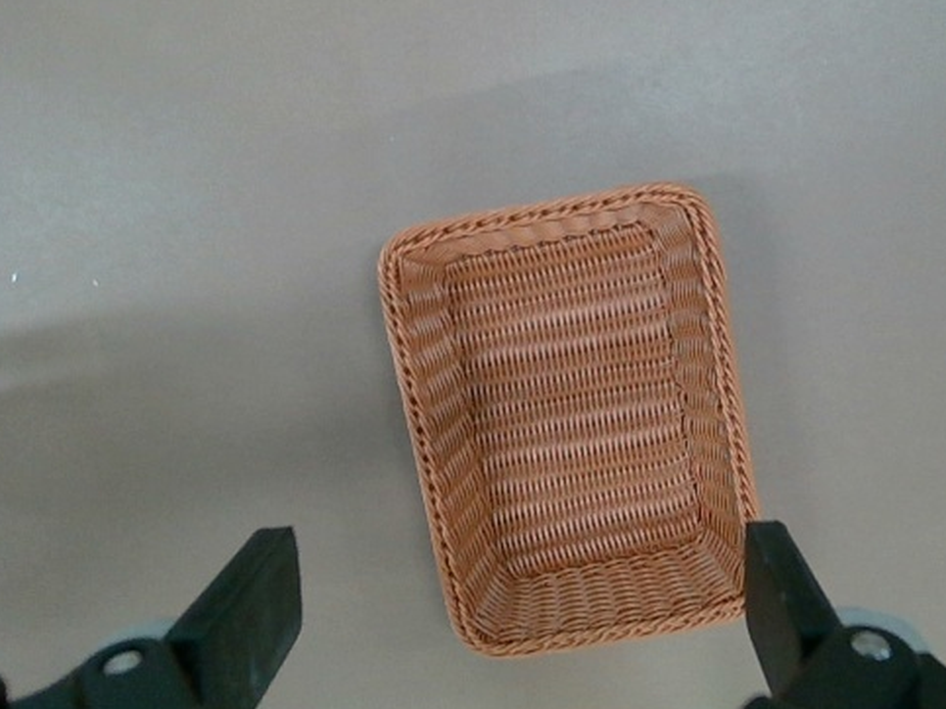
What forward distance along the gripper's pointing direction separates the fingertips from the basket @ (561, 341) (inches)? No need to be exact. Spell it out.
Seventeen inches.

